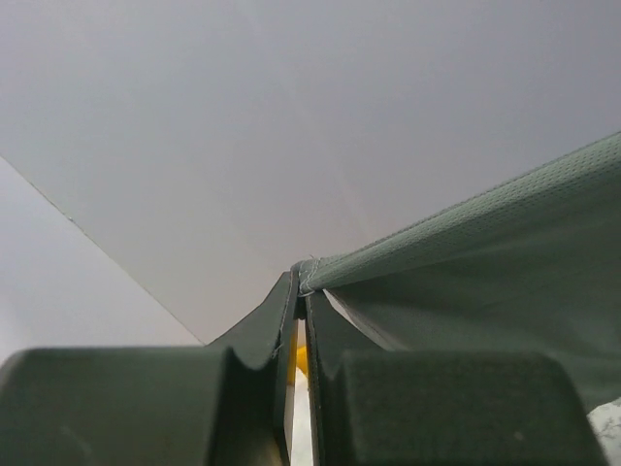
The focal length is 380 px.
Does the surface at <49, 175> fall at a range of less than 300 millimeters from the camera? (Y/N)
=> N
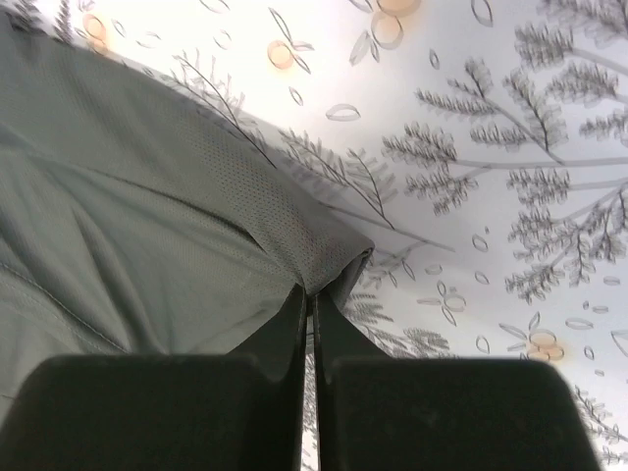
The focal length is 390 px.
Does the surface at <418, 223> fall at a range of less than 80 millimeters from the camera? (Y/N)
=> N
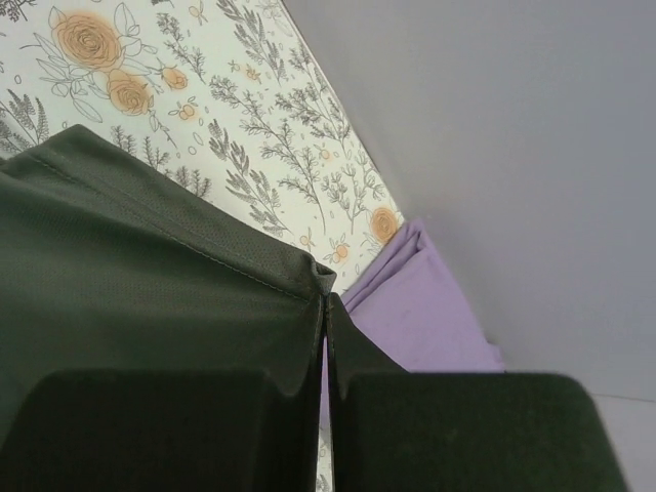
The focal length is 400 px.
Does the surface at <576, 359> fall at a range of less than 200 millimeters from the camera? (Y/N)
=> N
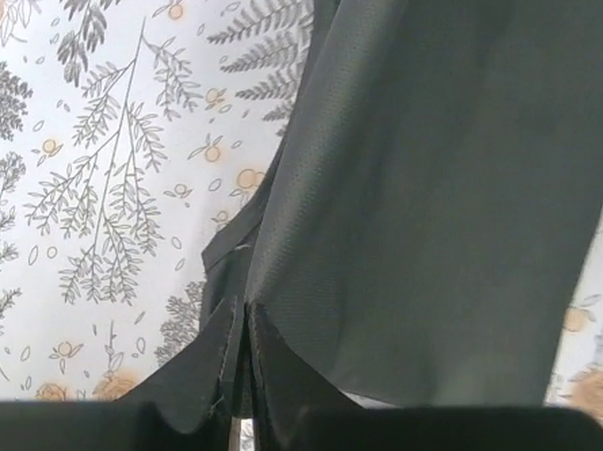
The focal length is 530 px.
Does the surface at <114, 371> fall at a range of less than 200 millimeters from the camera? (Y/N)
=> N
